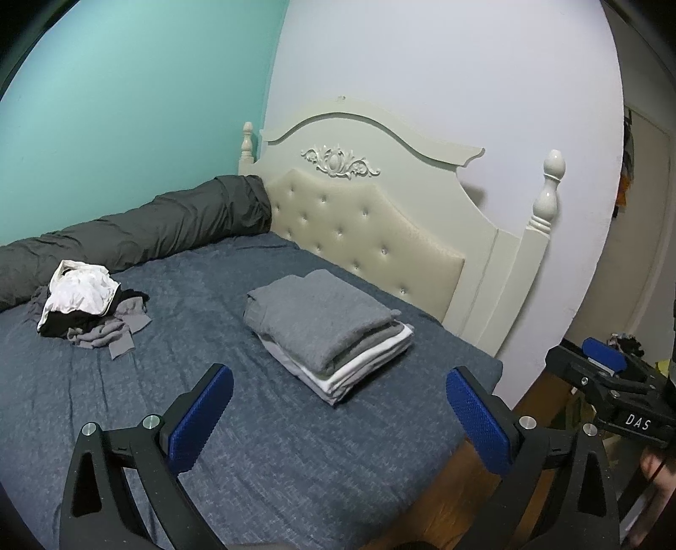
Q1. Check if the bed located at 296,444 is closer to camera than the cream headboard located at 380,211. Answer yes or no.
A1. yes

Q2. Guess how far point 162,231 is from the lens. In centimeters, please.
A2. 87.8 centimeters, roughly.

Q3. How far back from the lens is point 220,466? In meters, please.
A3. 0.341 meters from the camera.

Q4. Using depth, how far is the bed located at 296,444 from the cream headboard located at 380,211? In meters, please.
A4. Around 0.668 meters, point to point.

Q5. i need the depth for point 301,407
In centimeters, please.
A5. Its depth is about 47.6 centimeters.

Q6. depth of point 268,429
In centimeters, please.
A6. Somewhere near 42.5 centimeters.

